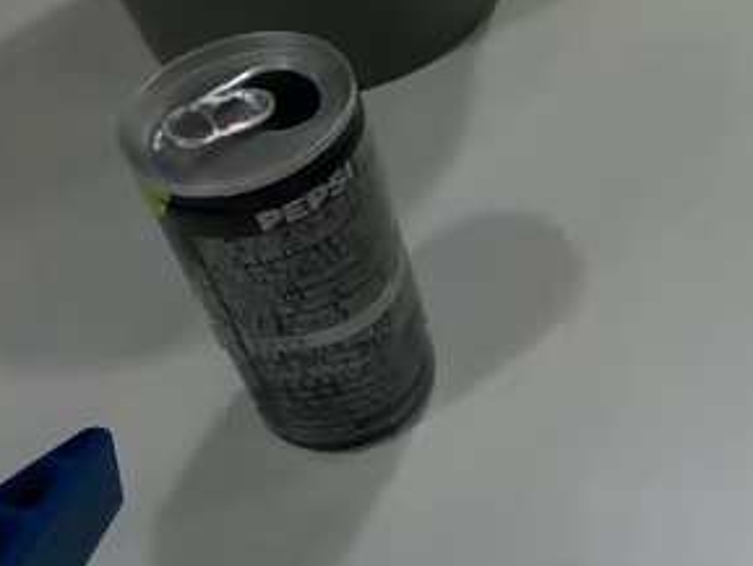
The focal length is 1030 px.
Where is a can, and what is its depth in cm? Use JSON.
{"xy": [280, 241], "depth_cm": 22.0}
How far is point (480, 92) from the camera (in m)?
0.376
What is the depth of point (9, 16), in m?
0.447
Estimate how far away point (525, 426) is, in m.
0.277
